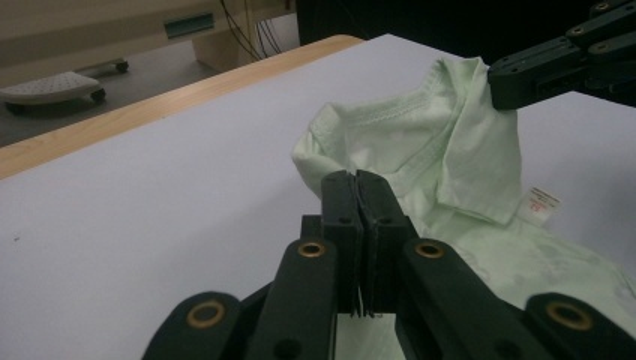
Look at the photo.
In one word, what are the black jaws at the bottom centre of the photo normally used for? Gripping
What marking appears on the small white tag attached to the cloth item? Small red print
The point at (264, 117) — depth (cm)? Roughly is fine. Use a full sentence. The depth of the point at (264, 117) is 35 centimeters.
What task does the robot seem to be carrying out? Handling or folding a garment
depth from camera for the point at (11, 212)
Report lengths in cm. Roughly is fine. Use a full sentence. The camera is separated from the point at (11, 212) by 24 centimeters.
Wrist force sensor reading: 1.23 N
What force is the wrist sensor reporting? 1.23 N
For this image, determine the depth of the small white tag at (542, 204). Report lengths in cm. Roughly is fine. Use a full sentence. The small white tag at (542, 204) sits 26 centimeters from the camera.
